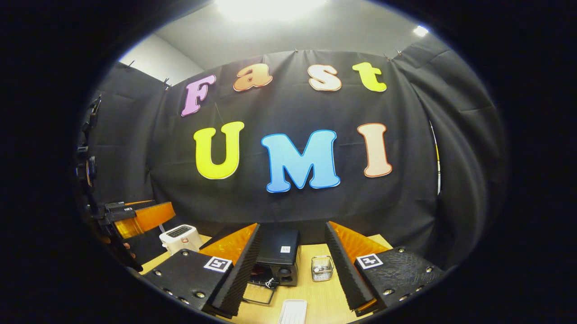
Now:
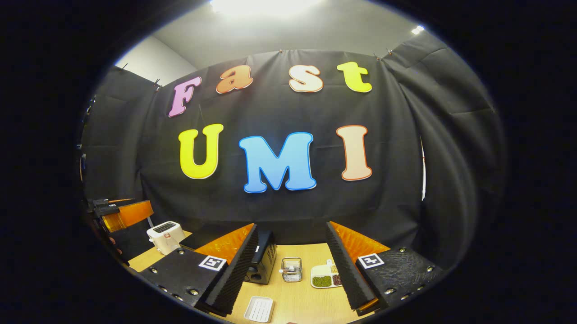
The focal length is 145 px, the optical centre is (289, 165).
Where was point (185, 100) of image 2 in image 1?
[200, 98]
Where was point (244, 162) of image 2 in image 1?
[266, 160]
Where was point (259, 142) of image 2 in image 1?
[282, 140]
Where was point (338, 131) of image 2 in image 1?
[359, 129]
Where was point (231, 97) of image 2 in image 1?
[250, 95]
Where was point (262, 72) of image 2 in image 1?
[280, 70]
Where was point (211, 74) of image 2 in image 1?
[225, 73]
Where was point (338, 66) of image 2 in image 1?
[353, 66]
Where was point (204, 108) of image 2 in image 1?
[221, 106]
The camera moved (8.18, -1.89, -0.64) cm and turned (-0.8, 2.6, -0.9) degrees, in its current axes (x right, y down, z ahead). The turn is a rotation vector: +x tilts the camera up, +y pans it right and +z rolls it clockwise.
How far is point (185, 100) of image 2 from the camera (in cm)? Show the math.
Match in image 1: (200, 98)
Lens distortion: too large to triangulate
Depth ≈ 69.1 cm
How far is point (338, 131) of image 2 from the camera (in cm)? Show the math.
Match in image 1: (359, 129)
Lens distortion: too large to triangulate
Depth ≈ 65.2 cm
